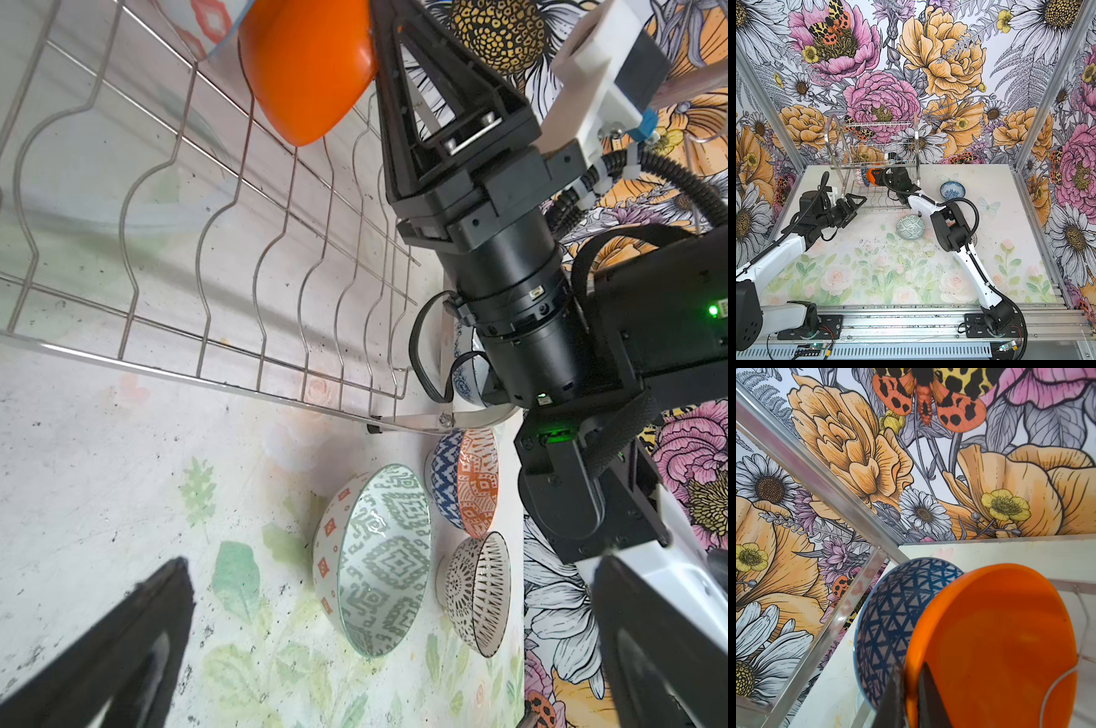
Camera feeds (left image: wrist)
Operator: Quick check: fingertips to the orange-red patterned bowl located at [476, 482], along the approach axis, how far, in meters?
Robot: about 0.311 meters
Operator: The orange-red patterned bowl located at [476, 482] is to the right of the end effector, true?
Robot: yes
